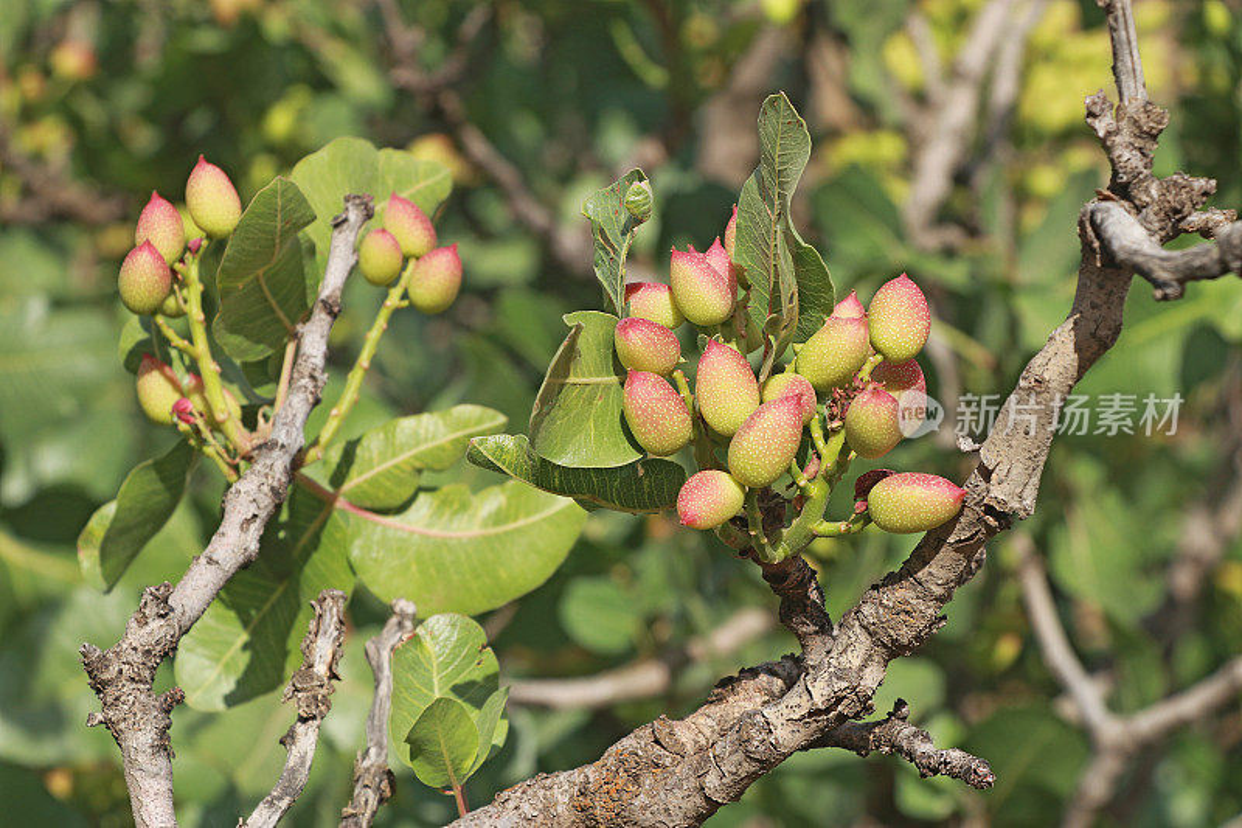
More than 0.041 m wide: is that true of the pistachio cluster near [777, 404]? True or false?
True.
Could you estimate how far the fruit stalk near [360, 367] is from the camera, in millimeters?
441 mm.
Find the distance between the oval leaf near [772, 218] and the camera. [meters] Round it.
0.37 m.
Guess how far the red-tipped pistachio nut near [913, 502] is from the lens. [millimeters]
357 mm.
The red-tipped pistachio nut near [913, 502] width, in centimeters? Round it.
1 cm.
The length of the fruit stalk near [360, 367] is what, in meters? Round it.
0.06 m.
